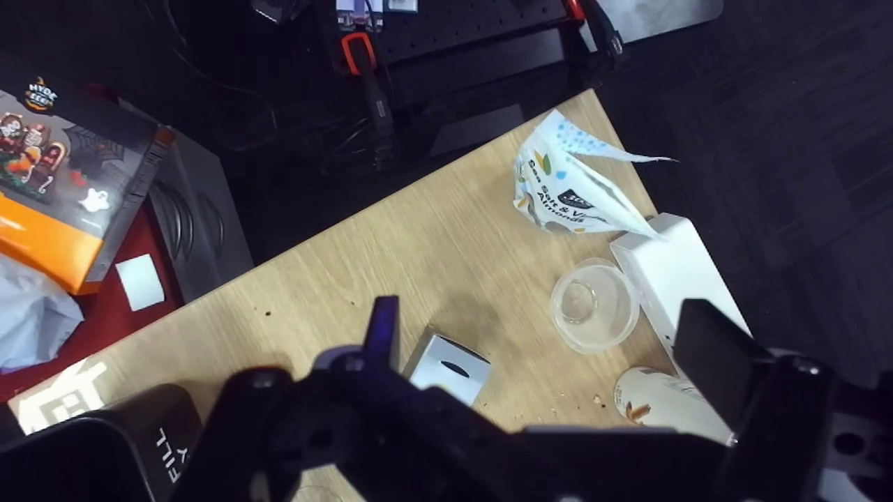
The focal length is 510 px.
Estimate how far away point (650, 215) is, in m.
0.613
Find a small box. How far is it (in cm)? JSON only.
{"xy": [444, 364], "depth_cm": 50.8}
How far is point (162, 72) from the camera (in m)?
1.210
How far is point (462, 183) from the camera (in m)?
0.589
